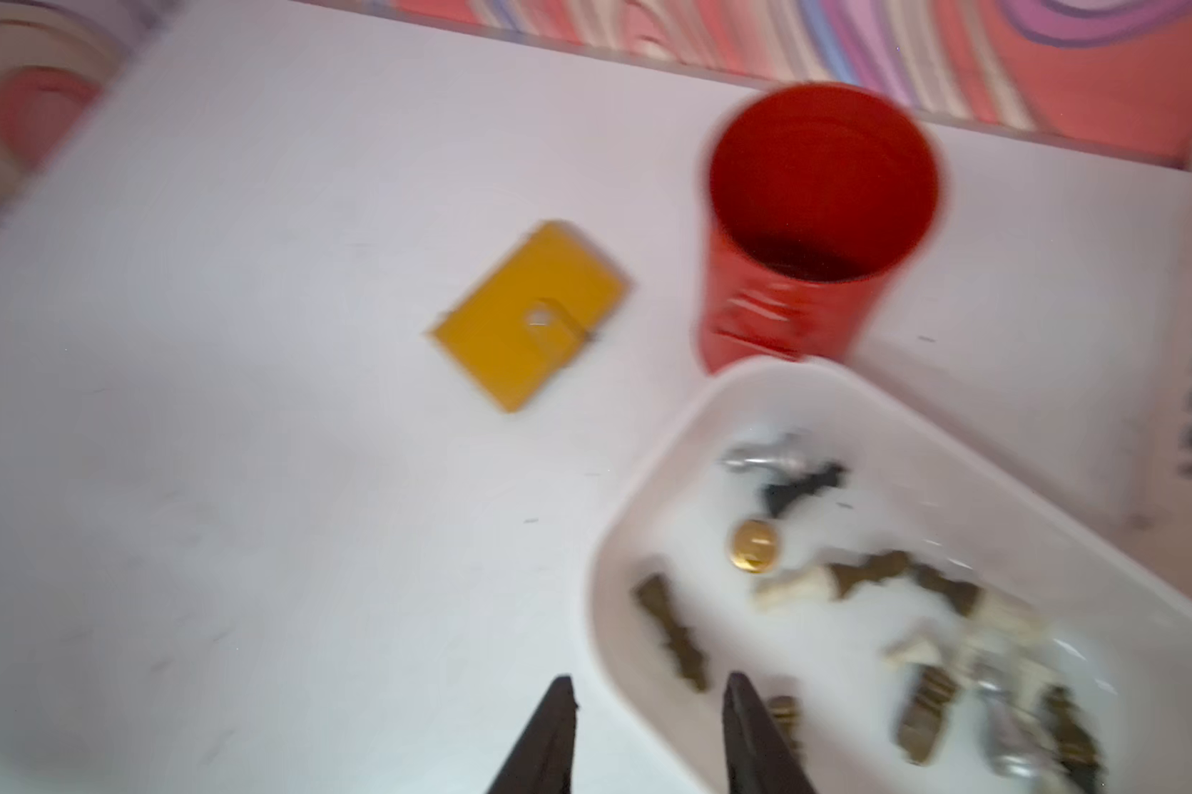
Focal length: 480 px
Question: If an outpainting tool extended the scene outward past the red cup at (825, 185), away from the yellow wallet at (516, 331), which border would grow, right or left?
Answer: Right

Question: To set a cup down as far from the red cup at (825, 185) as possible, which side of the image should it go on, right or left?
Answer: Left

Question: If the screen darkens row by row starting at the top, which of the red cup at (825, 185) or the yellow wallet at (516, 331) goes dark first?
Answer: The red cup

